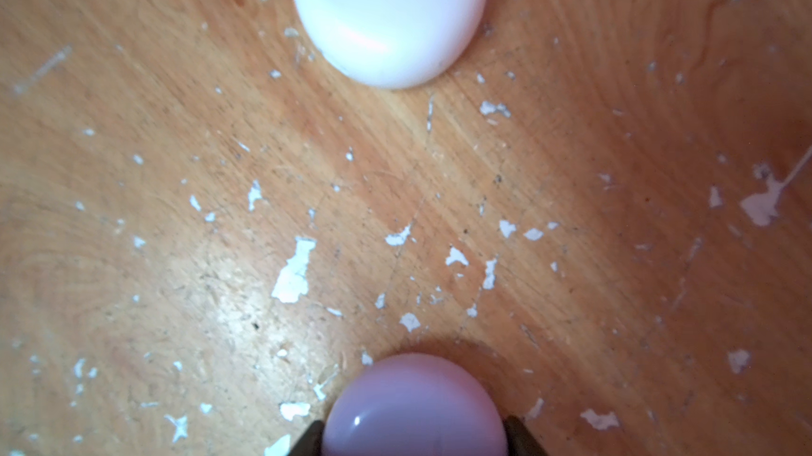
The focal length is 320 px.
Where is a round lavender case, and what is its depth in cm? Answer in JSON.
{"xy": [414, 444], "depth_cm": 7.7}
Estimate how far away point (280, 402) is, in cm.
9.8
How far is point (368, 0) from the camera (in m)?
0.073
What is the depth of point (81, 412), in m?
0.099
